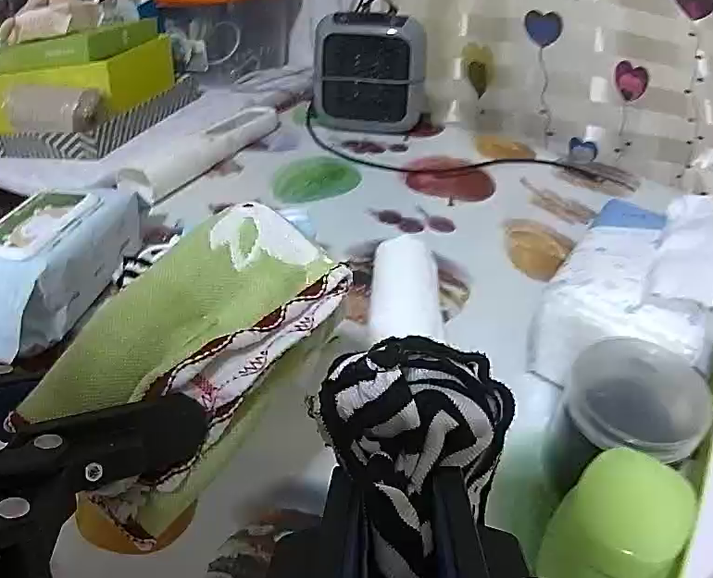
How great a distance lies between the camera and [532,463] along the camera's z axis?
26.2cm

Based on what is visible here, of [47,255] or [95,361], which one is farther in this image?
[47,255]

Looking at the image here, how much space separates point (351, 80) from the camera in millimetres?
577

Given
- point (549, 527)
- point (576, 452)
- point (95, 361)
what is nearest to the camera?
point (95, 361)

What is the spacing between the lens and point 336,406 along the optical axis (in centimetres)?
11.8

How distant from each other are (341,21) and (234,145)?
16.9 cm

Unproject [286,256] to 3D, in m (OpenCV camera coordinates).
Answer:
(-0.022, -0.010, 0.177)

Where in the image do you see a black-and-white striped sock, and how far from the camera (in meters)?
(413, 424), 0.111 meters

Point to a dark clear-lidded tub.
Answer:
[633,416]

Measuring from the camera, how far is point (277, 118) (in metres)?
0.622

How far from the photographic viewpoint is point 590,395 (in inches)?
8.76

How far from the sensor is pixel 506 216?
1.515 feet

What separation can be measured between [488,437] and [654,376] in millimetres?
154

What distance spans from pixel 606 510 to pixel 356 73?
508mm

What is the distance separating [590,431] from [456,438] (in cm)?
13.0

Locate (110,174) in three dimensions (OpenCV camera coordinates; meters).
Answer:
(-0.263, -0.127, 0.564)

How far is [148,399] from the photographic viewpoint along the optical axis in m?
0.140

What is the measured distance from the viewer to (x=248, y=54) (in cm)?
80.7

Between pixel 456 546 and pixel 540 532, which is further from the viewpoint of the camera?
pixel 540 532

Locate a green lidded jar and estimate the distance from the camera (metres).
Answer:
(626,509), 0.174 metres
